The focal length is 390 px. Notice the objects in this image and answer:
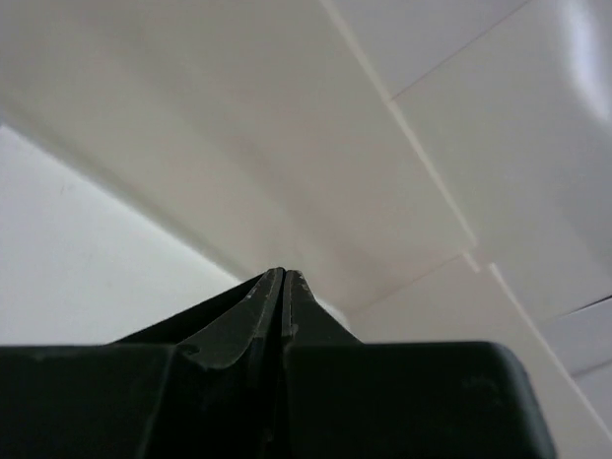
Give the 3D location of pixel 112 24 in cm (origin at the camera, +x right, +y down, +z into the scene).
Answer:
(-30.5, -32.4, 59.7)

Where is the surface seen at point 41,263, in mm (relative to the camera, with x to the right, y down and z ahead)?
(-386, 50, 545)

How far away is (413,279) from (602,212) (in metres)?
0.523

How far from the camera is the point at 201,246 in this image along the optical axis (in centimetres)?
90.8

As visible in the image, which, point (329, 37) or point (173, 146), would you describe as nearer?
point (329, 37)

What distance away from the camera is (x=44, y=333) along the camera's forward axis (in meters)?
0.494

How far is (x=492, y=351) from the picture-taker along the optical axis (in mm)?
34

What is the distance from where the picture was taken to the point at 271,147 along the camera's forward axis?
0.784 m

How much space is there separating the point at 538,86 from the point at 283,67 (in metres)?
0.514

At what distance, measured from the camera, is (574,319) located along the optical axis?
128.4 centimetres

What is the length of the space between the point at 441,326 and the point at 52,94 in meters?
1.007

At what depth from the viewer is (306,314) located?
3.74 inches

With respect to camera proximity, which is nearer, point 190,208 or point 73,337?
point 73,337

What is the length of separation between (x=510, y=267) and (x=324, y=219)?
0.617 metres

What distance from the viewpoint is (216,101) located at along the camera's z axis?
70.5 cm

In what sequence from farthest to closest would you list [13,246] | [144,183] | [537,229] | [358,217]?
1. [537,229]
2. [358,217]
3. [144,183]
4. [13,246]

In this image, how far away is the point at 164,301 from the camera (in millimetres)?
707

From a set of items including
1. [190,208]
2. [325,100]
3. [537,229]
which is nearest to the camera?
[325,100]

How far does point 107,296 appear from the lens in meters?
0.608

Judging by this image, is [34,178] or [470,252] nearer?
[34,178]

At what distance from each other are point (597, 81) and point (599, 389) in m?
1.103

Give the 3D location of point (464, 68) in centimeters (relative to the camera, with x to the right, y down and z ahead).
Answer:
(30.0, -30.4, 73.4)

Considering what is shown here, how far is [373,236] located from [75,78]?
2.378 ft
